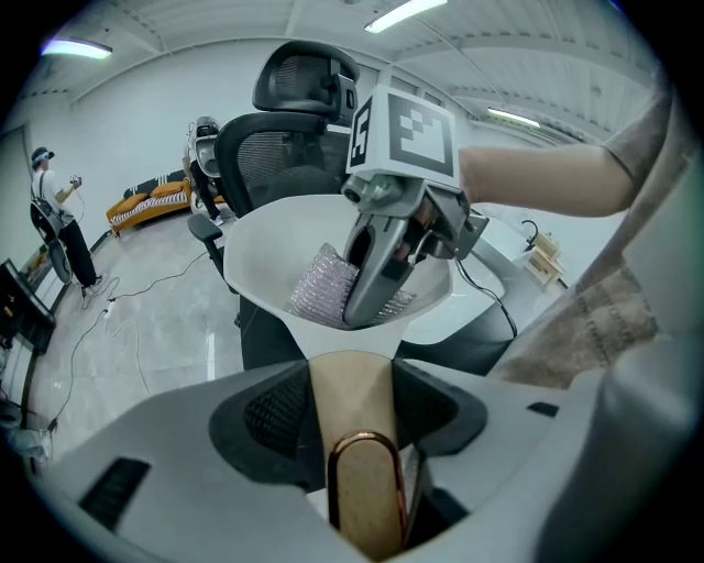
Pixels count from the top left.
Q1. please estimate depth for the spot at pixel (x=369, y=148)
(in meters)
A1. around 0.090 meters

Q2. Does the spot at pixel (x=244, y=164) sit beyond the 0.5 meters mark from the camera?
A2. no

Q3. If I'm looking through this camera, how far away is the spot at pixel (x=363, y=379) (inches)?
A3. around 3.3 inches

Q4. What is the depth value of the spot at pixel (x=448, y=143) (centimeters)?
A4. around 8.5 centimeters

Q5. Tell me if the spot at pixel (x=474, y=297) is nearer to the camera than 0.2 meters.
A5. no

